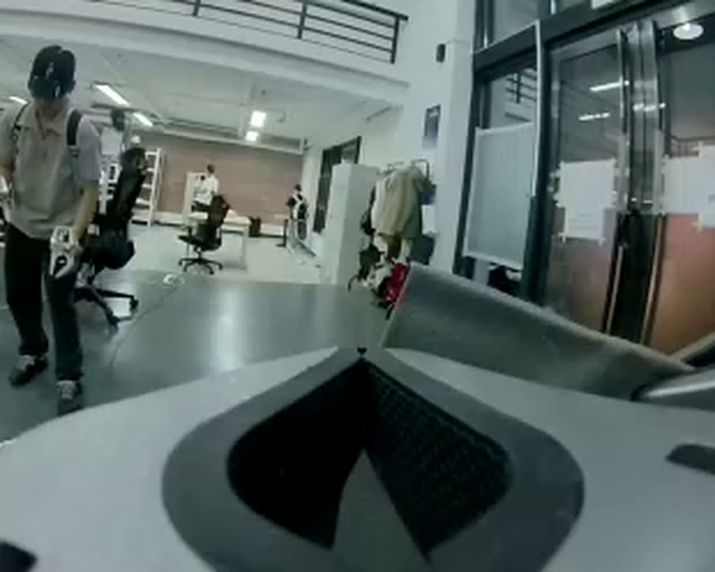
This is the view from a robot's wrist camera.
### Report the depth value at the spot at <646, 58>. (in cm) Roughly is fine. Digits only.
151

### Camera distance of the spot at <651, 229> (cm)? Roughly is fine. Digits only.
177

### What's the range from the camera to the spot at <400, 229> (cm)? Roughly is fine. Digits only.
326

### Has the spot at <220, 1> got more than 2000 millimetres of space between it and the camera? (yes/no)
yes

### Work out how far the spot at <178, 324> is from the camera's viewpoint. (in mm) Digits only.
2509

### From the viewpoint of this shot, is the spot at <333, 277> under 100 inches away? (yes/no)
no

